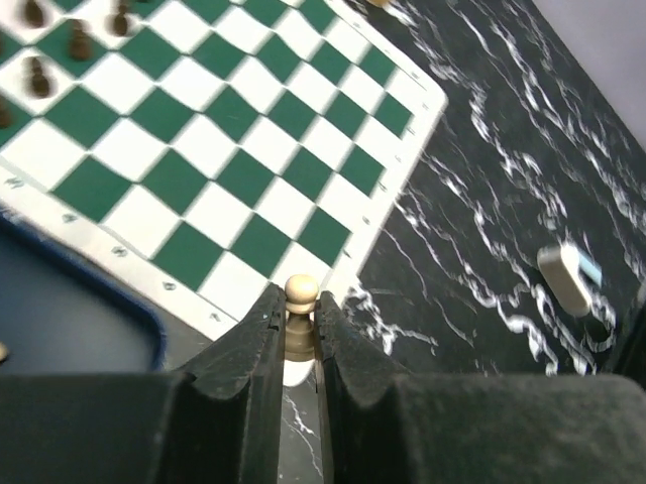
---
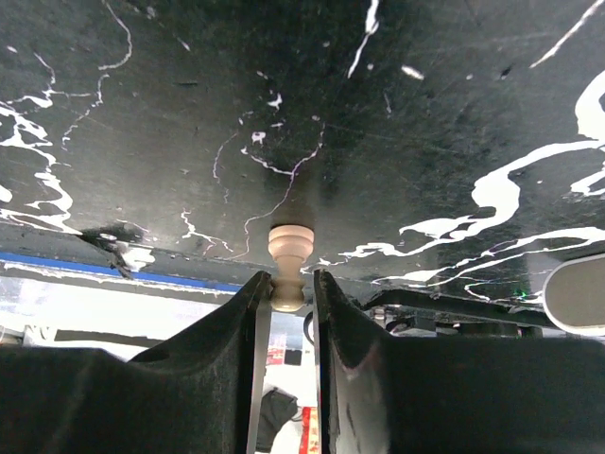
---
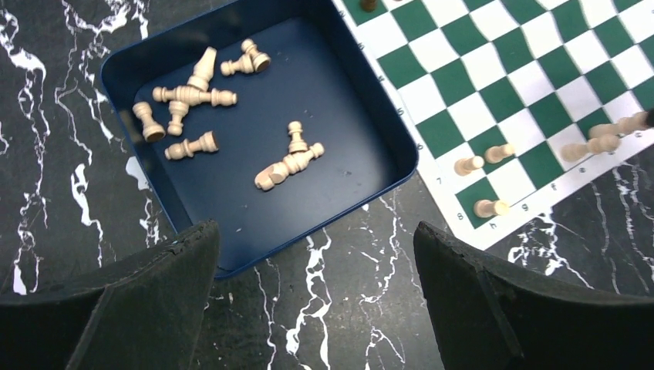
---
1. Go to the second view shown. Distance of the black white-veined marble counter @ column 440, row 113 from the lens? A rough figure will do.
roughly 8 cm
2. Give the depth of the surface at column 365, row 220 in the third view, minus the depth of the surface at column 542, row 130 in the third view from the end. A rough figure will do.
-21 cm
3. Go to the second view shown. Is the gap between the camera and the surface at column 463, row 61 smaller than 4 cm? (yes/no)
no
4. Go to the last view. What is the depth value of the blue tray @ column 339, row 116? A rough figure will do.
roughly 30 cm
